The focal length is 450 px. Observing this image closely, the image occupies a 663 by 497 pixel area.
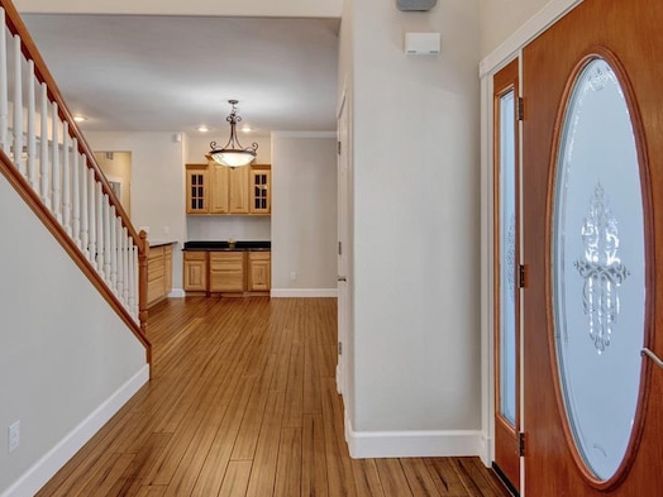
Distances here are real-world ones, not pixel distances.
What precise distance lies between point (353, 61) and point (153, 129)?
5653 millimetres

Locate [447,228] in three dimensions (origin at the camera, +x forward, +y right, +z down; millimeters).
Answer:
(2422, 608, -108)

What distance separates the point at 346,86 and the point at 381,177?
0.72 metres

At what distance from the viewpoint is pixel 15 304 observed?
6.28 feet

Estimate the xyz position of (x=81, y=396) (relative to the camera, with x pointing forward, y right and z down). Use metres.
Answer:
(2.50, -1.40, 0.83)

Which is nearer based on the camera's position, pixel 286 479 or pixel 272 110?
pixel 286 479

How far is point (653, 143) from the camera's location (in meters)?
1.25

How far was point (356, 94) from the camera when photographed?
237 centimetres

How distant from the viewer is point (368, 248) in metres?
2.39

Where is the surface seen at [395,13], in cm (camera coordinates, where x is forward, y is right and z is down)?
(238, 33, -123)

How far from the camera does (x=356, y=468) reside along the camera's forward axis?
7.60ft

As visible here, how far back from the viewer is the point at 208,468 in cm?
227

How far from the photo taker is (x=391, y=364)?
2411 mm

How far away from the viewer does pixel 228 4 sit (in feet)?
9.98

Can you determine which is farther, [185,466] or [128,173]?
[128,173]

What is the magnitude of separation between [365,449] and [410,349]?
0.58m

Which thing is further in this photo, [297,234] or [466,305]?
[297,234]

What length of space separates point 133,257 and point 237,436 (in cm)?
168

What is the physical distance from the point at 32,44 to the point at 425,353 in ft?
8.44

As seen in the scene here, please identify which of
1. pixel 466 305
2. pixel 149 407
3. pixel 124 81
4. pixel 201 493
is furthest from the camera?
pixel 124 81

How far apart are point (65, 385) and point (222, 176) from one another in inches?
219

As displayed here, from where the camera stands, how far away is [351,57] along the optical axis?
2.48 meters

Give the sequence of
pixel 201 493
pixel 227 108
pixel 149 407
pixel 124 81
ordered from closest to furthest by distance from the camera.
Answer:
pixel 201 493, pixel 149 407, pixel 124 81, pixel 227 108
